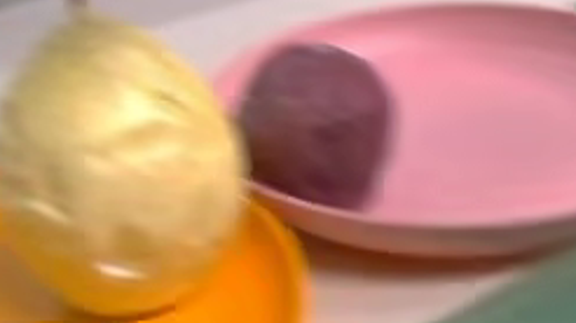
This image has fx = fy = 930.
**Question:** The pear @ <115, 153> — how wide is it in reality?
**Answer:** about 71 mm

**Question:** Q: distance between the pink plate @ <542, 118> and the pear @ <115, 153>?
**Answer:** about 191 mm

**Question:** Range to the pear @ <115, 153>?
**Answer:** about 238 mm

